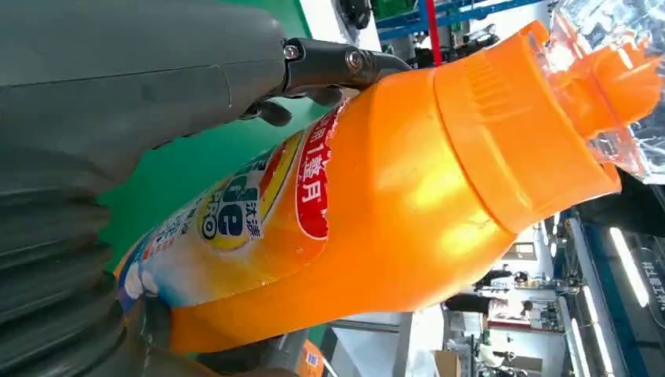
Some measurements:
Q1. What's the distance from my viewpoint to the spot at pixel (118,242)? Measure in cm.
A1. 34.5 centimetres

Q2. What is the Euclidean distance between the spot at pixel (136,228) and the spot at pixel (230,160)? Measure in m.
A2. 0.181 metres

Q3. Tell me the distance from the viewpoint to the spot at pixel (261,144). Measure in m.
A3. 0.584 metres

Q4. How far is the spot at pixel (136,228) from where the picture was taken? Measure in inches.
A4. 14.3 inches

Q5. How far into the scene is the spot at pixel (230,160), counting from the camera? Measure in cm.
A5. 51.1 centimetres

